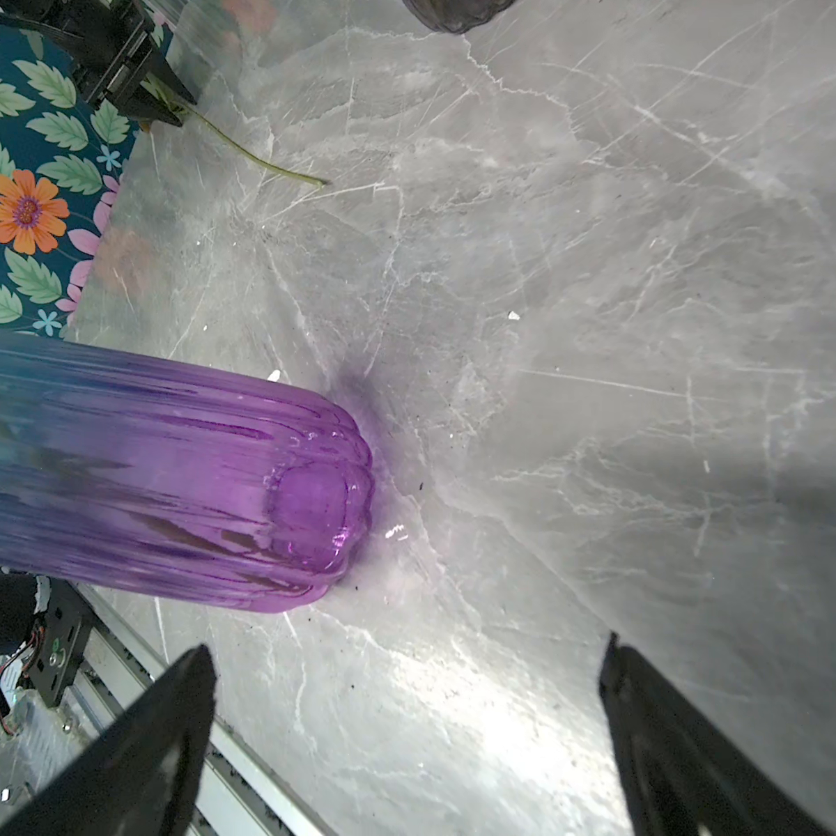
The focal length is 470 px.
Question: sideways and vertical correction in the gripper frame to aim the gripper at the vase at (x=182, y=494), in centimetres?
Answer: It's 8.4 cm left and 2.1 cm down.

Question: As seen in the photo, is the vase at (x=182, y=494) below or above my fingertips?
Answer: The vase at (x=182, y=494) appears above the fingertips in the photo.

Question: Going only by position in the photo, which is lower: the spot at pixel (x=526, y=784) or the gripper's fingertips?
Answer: In the photo, the spot at pixel (x=526, y=784) appears lower than the gripper's fingertips.

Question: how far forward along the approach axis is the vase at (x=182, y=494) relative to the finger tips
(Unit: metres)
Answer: About 0.084 m.

